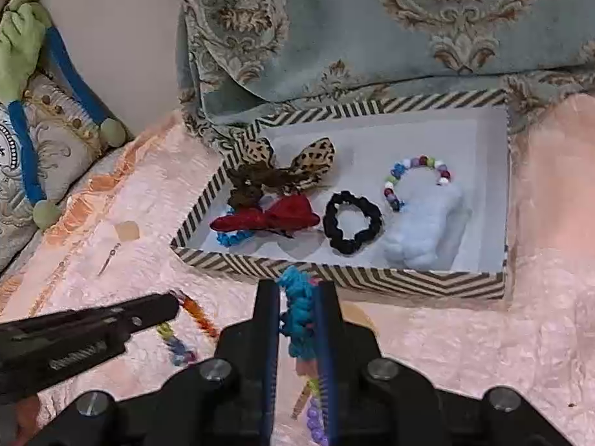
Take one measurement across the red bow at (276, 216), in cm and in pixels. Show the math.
Actual size ≈ 9.6 cm
Edges: (218, 232), (311, 208)
Apparent size = √((311 − 218)² + (232 − 208)²) = 96 px
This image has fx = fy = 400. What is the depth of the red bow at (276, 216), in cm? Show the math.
Distance from the camera = focal length × actual size ÷ apparent size = 400 × 9.6 ÷ 96 = 40.0 cm
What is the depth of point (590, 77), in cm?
31.5
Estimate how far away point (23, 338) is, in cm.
13.9
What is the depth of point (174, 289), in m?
0.403
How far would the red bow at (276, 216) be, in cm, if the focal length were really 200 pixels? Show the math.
Distance from the camera = focal length × actual size ÷ apparent size = 200 × 9.6 ÷ 96 = 20.0 cm
